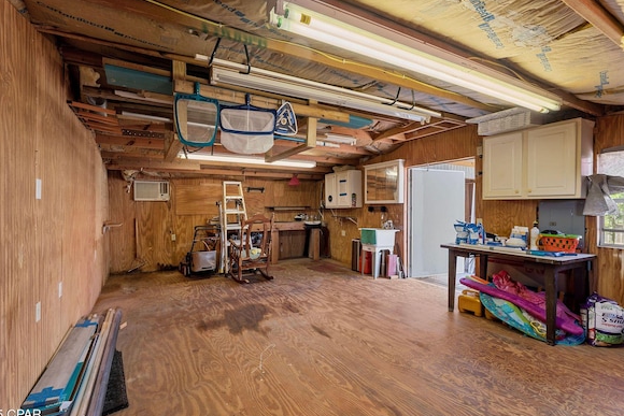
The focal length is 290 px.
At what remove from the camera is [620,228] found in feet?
9.50

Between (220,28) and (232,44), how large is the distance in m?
0.22

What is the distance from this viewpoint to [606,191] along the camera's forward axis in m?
2.83

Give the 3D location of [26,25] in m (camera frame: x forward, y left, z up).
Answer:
(1.55, 1.59, 1.02)

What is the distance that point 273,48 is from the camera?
5.95 feet

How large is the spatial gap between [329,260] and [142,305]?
14.0 feet

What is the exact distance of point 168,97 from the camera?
2480 millimetres

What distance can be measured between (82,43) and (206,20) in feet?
3.67

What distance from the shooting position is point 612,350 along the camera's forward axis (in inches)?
101

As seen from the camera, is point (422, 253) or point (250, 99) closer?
point (250, 99)

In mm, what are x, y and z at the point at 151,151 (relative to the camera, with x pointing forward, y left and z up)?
(4699, 2684, 951)

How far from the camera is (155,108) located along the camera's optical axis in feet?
9.98

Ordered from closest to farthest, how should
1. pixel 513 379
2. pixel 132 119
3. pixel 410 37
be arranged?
pixel 410 37 → pixel 513 379 → pixel 132 119

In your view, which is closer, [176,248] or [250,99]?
[250,99]

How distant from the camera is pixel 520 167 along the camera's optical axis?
3306 mm

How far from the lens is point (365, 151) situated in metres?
5.63

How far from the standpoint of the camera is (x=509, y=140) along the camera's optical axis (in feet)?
11.1

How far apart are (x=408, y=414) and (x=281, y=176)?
19.5 feet

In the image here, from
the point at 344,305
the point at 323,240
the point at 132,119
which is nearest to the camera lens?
the point at 132,119

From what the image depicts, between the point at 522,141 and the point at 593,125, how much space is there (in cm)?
61

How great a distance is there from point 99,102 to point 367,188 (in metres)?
4.66

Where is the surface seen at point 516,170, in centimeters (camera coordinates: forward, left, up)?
(334, -237, 44)

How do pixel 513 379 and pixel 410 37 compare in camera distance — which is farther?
pixel 513 379
